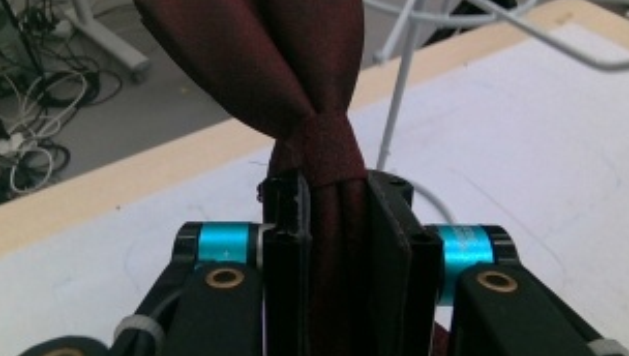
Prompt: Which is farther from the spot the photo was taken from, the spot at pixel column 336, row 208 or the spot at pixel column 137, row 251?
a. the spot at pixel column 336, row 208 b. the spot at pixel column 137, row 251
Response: b

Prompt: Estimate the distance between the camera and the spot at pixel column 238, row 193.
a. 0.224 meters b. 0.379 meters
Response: b

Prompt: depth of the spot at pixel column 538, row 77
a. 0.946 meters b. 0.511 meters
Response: b

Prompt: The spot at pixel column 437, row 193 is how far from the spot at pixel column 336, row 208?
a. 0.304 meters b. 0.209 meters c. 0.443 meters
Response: a

